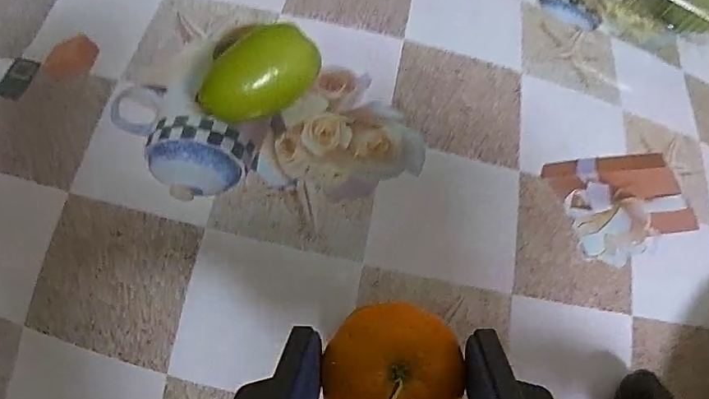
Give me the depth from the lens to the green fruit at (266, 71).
7.8 inches
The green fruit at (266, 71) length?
2.0 inches
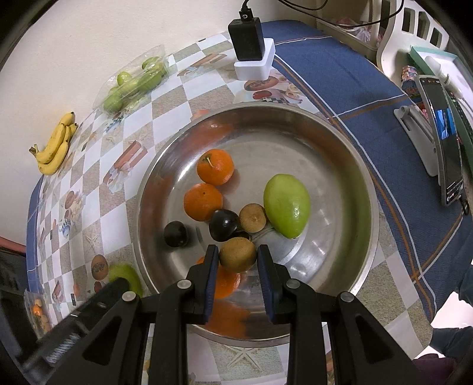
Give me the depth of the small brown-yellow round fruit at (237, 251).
4.6 inches
